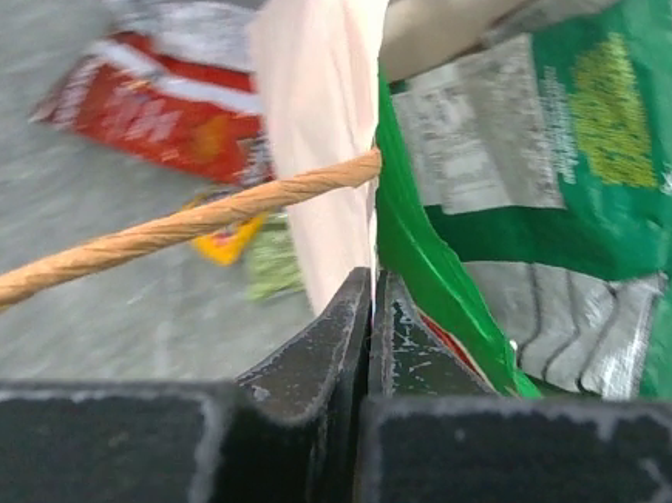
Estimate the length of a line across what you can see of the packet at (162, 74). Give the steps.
Actual span: about 13.3 cm
Opposite edges: (135, 154), (188, 3)
Span in the image = sqrt((188 - 135)^2 + (154 - 3)^2) = 160 px
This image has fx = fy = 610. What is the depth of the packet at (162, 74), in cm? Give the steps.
Distance from the camera = focal length * actual span / span in the image = 610 * 13.3 / 160 = 50.7 cm
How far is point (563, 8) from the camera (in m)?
0.25
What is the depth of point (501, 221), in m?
0.27
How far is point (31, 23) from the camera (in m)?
0.53
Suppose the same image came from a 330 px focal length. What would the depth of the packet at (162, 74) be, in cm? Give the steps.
Distance from the camera = focal length * actual span / span in the image = 330 * 13.3 / 160 = 27.4 cm
